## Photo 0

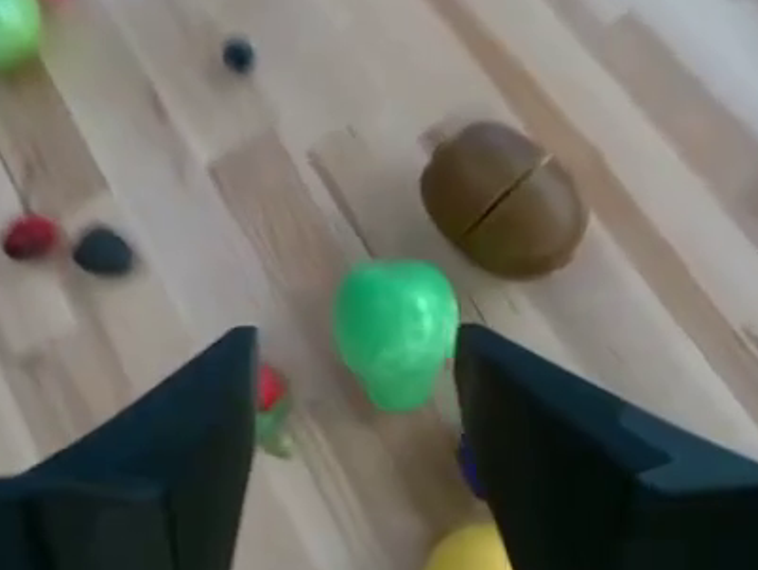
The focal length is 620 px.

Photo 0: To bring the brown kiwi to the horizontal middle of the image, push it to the left.
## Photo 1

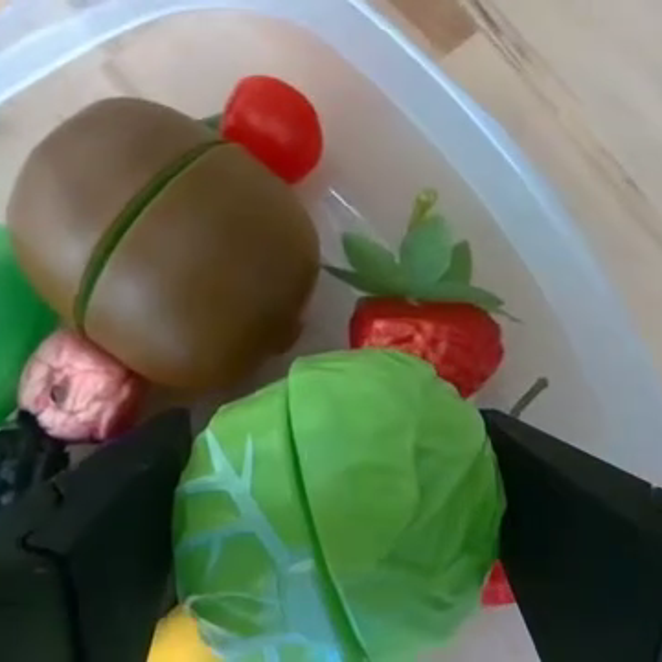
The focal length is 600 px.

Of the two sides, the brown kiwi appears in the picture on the left.
